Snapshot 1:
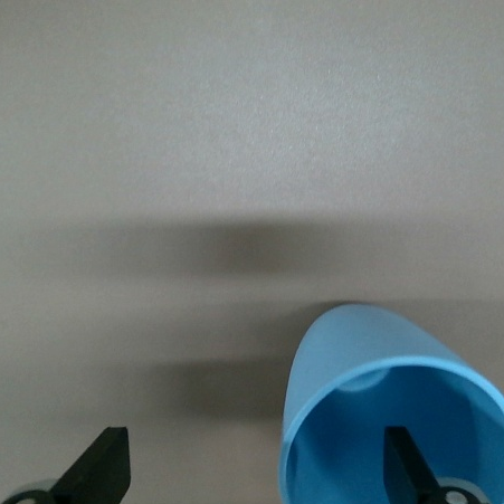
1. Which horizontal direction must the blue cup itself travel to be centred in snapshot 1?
left
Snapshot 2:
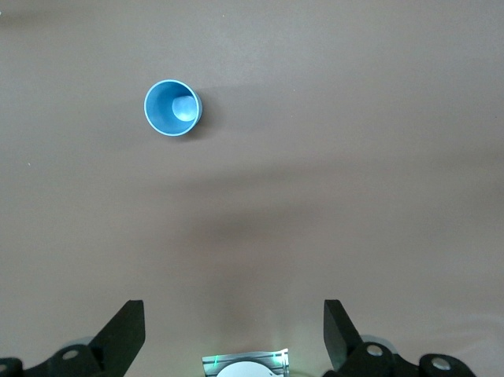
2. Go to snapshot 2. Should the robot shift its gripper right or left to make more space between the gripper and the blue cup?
right
